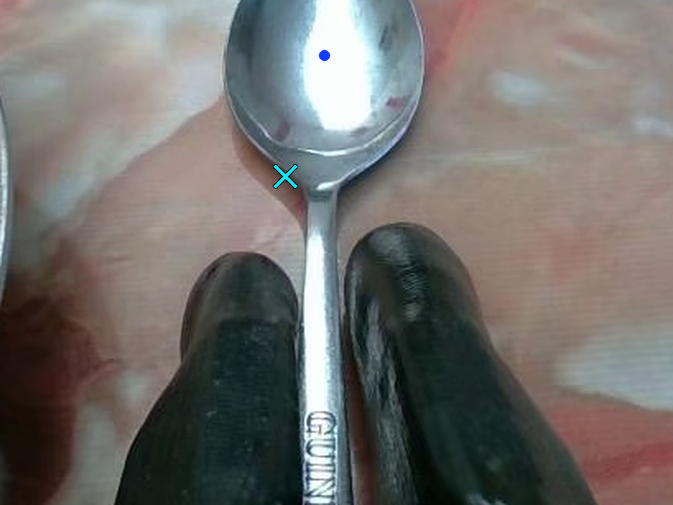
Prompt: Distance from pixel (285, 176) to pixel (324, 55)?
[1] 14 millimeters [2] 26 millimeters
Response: 2

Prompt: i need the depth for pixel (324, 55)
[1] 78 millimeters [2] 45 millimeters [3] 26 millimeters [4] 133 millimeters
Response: 4

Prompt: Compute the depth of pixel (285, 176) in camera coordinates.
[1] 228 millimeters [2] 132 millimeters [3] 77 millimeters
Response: 2

